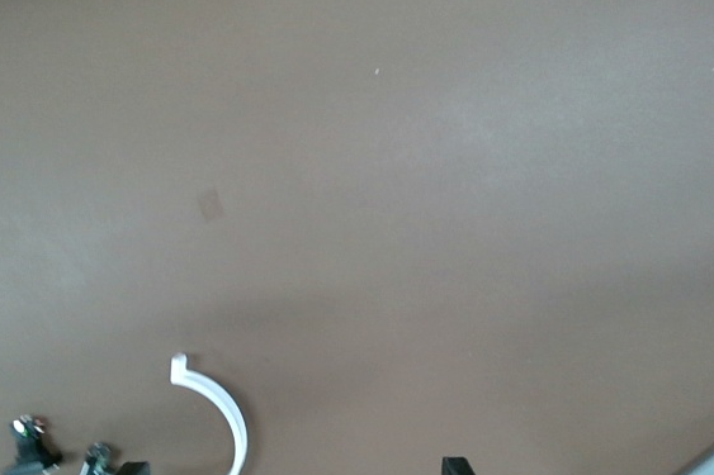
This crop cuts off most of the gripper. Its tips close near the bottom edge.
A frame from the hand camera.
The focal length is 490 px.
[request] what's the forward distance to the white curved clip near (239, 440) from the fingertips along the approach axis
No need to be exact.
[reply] 14in
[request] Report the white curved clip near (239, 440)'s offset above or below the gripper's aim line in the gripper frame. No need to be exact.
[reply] down by 5in
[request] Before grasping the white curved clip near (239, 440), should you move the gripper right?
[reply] nope
